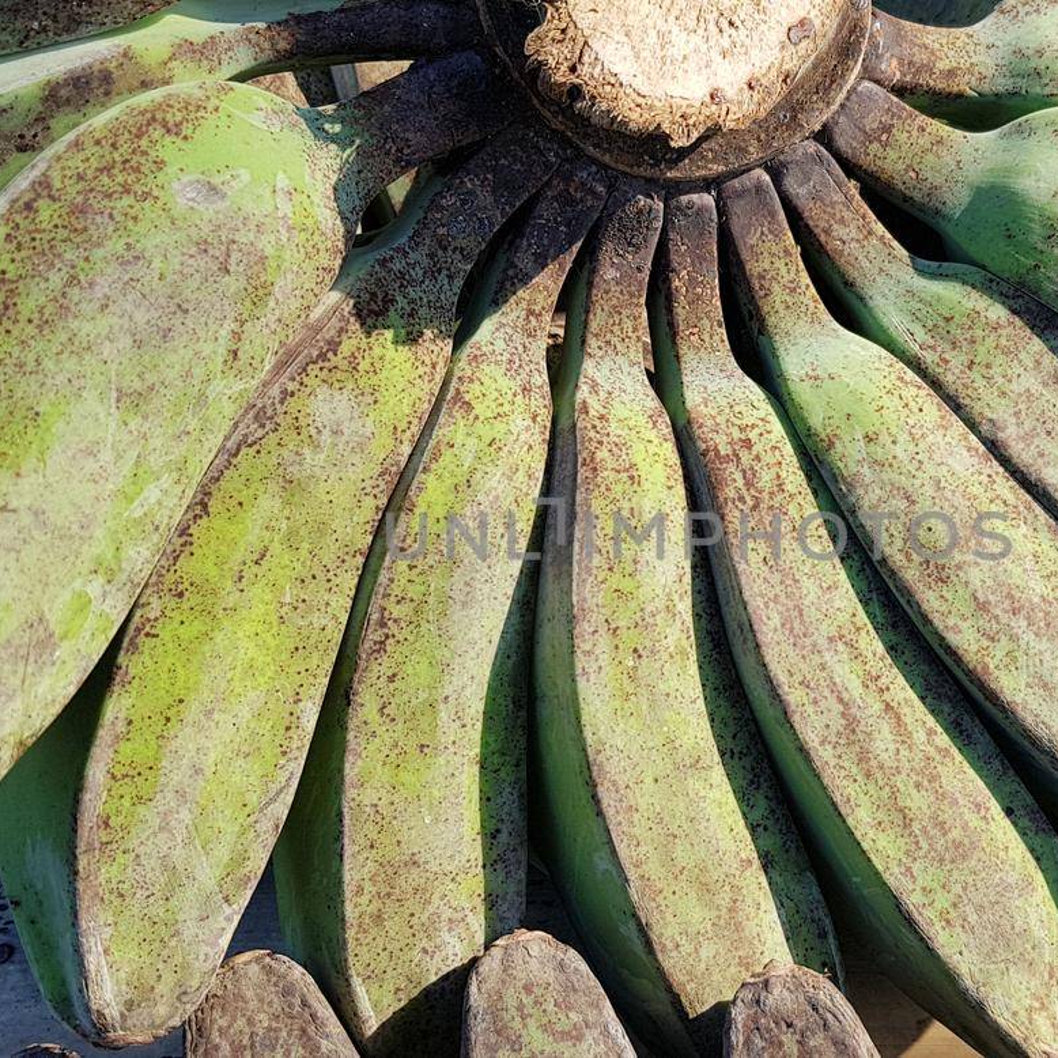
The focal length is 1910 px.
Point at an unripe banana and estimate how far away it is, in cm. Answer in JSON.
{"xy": [246, 626], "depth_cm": 29.3}
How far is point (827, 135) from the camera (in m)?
0.328
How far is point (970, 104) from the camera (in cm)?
34.6
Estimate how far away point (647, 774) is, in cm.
30.4
